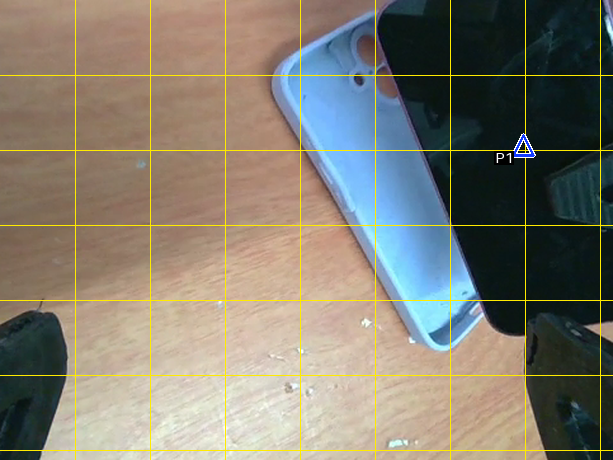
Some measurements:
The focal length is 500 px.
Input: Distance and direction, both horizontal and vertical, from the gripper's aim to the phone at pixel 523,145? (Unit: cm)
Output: 8.0cm right / 0.2cm up
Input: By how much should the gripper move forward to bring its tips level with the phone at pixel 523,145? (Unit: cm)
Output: around 9.1cm
